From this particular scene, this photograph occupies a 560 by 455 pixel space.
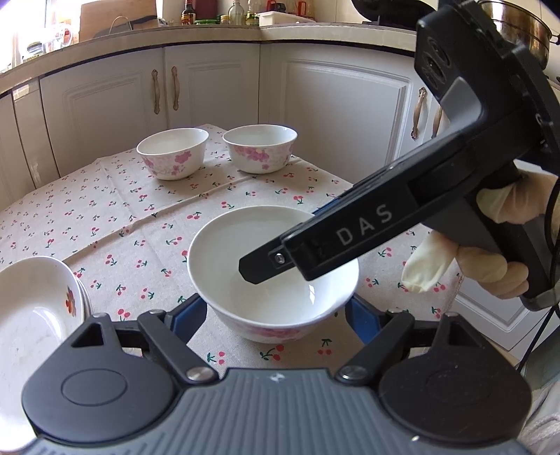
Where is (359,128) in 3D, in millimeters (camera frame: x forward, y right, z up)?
(701, 243, 318)

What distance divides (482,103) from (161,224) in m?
0.30

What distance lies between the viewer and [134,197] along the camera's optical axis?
0.33 meters

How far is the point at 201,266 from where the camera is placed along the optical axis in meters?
0.16

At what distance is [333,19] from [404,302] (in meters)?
1.37

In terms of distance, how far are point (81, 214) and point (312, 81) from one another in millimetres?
748

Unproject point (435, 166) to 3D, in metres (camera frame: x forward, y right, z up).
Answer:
(0.075, 0.054, 0.024)

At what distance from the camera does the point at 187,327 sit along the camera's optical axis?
112 millimetres

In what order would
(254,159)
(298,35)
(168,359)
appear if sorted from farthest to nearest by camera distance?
(298,35) > (254,159) > (168,359)

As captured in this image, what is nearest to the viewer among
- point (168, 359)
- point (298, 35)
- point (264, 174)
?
point (168, 359)

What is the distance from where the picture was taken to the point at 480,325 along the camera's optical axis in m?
0.62

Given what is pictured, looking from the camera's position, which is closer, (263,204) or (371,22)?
(263,204)

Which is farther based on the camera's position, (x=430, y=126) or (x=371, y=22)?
(x=371, y=22)

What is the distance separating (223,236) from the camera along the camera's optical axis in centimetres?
18.2

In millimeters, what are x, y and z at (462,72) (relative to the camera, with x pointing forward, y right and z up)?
(76, 82, 72)

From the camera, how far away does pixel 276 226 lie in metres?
0.20

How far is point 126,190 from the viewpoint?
13.45 inches

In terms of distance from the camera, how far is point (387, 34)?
1.460 feet

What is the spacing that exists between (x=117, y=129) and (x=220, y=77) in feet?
1.27

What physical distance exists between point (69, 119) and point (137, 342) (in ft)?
2.45

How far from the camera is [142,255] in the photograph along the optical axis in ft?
0.79

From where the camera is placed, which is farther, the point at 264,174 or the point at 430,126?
the point at 430,126

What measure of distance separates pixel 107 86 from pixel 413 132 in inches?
33.16
